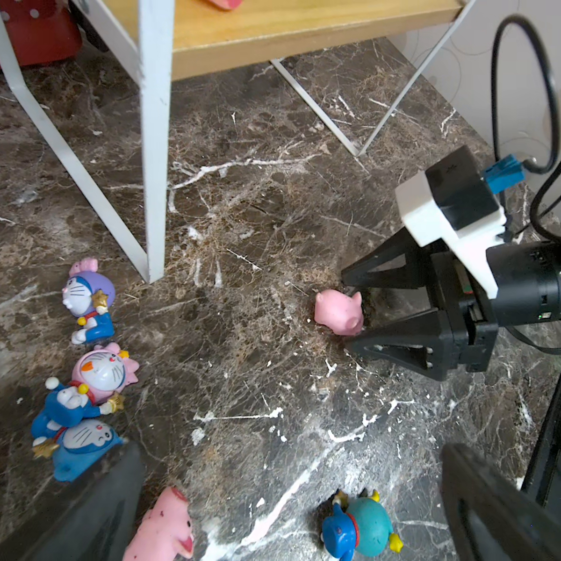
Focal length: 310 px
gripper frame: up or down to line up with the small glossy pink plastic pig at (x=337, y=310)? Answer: Move the gripper down.
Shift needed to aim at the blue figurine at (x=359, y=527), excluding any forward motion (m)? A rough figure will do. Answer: It needs 0.04 metres right and 0.13 metres down.
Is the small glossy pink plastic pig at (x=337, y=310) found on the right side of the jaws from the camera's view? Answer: Yes.
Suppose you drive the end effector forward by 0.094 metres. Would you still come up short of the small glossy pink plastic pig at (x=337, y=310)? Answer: Yes.
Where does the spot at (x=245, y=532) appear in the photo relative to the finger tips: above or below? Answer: In the photo, the spot at (x=245, y=532) is below the finger tips.
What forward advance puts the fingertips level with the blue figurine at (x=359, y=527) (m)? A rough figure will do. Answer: Still 0.05 metres.
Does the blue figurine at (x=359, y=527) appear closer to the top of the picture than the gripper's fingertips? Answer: No.
